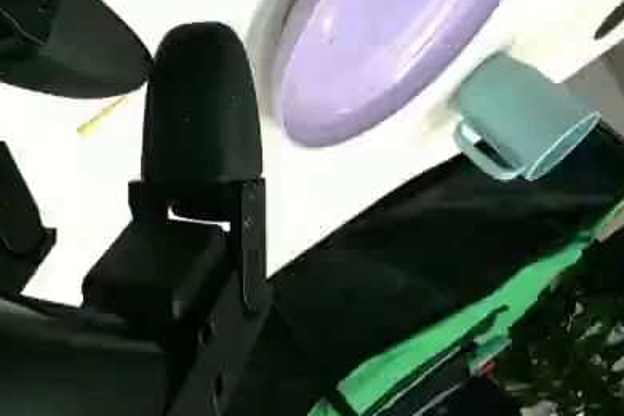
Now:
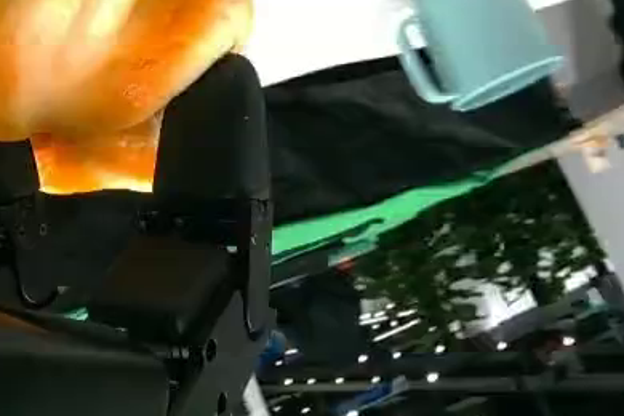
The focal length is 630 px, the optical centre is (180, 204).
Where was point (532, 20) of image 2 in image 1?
[560, 91]
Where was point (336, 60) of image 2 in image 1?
[411, 174]
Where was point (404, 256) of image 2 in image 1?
[547, 349]
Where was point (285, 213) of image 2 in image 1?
[411, 325]
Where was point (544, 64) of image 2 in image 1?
[586, 122]
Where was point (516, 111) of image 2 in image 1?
[590, 168]
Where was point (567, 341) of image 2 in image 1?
out of view
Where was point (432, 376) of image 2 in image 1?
out of view
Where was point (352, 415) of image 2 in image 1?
out of view
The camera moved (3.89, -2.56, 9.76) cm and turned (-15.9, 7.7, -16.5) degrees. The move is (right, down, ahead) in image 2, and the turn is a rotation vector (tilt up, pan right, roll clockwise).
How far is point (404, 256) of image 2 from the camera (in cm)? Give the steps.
Same point in image 1: (547, 349)
Lens distortion: small
Corrected for the turn = (547, 349) rotated by (15.9, -7.7, 16.5) degrees = (404, 247)
Shift in y = 247 - 256 = -9 px, too small to triangulate
Estimated depth ≈ 400.2 cm
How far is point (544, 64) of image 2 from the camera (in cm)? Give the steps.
Same point in image 1: (586, 122)
Lens distortion: small
Corrected for the turn = (586, 122) rotated by (15.9, -7.7, 16.5) degrees = (523, 57)
Shift in x = 523 - 544 = -21 px
Pixels from centre = 523 - 180 = 343 px
Depth = (focal length * move right - pixels from centre * move ahead) / shift = (630 * 3.89 - 343 * 9.76) / (-21) = (2450.7 - 3347.68) / (-21) = -896.98 / (-21) = 42.7 cm
